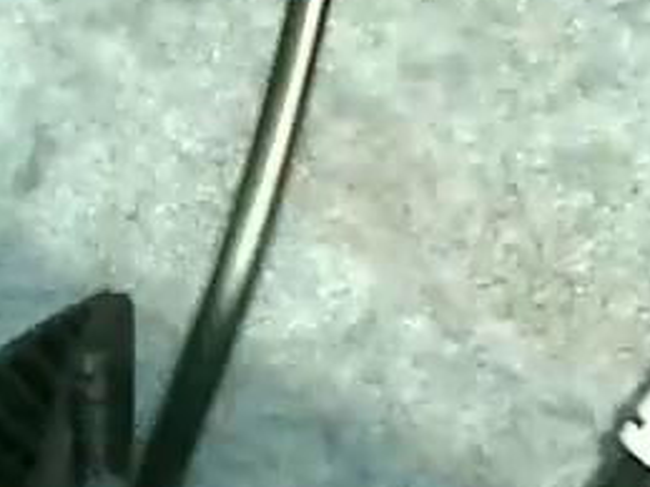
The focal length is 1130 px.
### depth from camera for the spot at pixel 279,184
13.9 cm

### What distance separates the spot at pixel 442,425 from the camera?
14.6 cm

### What is the depth value of the spot at pixel 237,377?
14.3 cm

### distance camera the spot at pixel 350,101
13.9 cm

### How far does the spot at pixel 124,322 lie from the point of view of this shot?
13.0 cm

### Tell me how far into the scene the spot at pixel 176,239 sits, measured from the camera.
14.0 cm

### How far away from the viewer does the spot at pixel 234,84 sit?
13.7 cm

